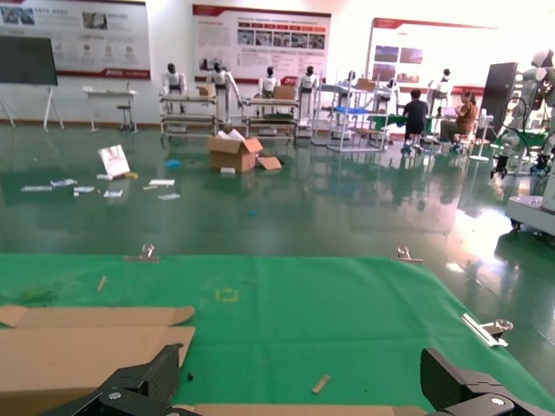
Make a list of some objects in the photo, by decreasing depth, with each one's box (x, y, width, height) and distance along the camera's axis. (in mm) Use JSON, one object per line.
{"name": "brown cardboard box", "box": [274, 86, 21, 14], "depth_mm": 6627}
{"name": "white humanoid robot", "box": [295, 66, 24, 71], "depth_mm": 6563}
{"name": "brown cardboard box", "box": [197, 84, 19, 13], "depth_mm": 6497}
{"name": "white humanoid robot", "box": [206, 62, 36, 61], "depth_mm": 6471}
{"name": "white metal rack", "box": [160, 94, 58, 46], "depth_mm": 6432}
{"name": "white humanoid robot", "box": [161, 63, 25, 51], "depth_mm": 6431}
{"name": "white humanoid robot", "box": [427, 68, 26, 48], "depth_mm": 6373}
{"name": "white poster board", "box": [193, 4, 138, 81], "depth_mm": 6291}
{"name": "white poster board", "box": [367, 18, 144, 77], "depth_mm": 6241}
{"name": "brown cardboard box", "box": [356, 78, 19, 13], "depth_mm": 6160}
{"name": "black display screen", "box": [0, 36, 58, 50], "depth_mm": 6042}
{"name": "white poster board", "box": [0, 0, 151, 80], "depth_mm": 6023}
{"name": "brown cardboard box", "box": [207, 137, 56, 35], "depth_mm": 4303}
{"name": "white poster board", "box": [98, 145, 32, 33], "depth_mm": 3930}
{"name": "brown cardboard box", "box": [0, 306, 195, 110], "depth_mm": 441}

